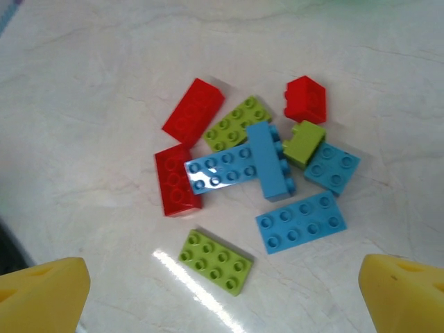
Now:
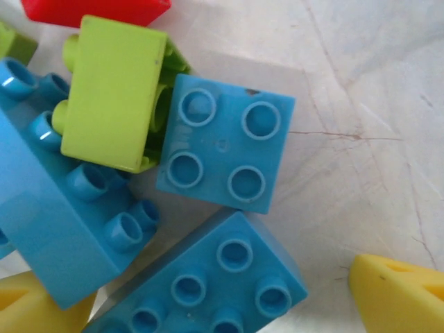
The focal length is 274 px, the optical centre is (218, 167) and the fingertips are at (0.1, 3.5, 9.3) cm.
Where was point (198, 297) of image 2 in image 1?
[306, 212]
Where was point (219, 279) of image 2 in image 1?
[316, 208]
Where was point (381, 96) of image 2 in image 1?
[400, 172]
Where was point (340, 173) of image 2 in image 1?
[376, 197]
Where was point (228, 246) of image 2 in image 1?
[323, 198]
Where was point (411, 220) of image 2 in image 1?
[404, 226]
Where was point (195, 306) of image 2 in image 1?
[304, 216]
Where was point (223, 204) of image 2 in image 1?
[325, 184]
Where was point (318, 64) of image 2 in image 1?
[376, 154]
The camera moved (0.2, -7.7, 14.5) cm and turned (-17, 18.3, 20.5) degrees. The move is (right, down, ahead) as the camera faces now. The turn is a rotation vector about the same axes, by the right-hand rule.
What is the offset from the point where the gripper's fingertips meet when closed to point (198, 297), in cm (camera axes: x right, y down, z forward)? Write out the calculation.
Match in image 1: (306, 212)
Lens distortion: small
Without the rotation = (306, 212) rotated by (17, -18.3, -20.5) degrees = (212, 114)
Parallax in y = 114 - 297 = -183 px
Pixels from centre = 114 - 167 = -53 px
Depth = (focal length * move down - pixels from centre * move ahead) / parallax = (274 * (-7.7) - (-53) * 14.5) / (-183) = (-2109.8 - (-768.5)) / (-183) = -1341.3 / (-183) = 7.3 cm
Right of the camera = (x - centre x) * depth / focal length = (198 - 218) * 7.3 / 274 = -0.5 cm
Down from the camera = (y - centre y) * depth / focal length = (297 - 167) * 7.3 / 274 = 3.5 cm
Offset = (right, down, depth) - fingertips = (-0.5, 3.5, 7.3) - (0.1, 3.5, 9.3) = (-0.6, 0.0, -2.0) cm
Would the fingertips close on that exact spot? yes
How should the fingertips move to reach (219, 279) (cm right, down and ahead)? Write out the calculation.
Match in image 1: (316, 208)
Lens distortion: small
Without the rotation = (316, 208) rotated by (17, -18.3, -20.5) degrees = (220, 107)
Parallax in y = 107 - 279 = -172 px
Pixels from centre = 107 - 167 = -60 px
Depth = (focal length * move down - pixels from centre * move ahead) / parallax = (274 * (-7.7) - (-60) * 14.5) / (-172) = (-2109.8 - (-870)) / (-172) = -1239.8 / (-172) = 7.2 cm
Right of the camera = (x - centre x) * depth / focal length = (219 - 218) * 7.2 / 274 = 0.0 cm
Down from the camera = (y - centre y) * depth / focal length = (279 - 167) * 7.2 / 274 = 2.9 cm
Offset = (right, down, depth) - fingertips = (0.0, 2.9, 7.2) - (0.1, 3.5, 9.3) = (-0.1, -0.6, -2.1) cm
Would the fingertips close on that exact spot? maybe
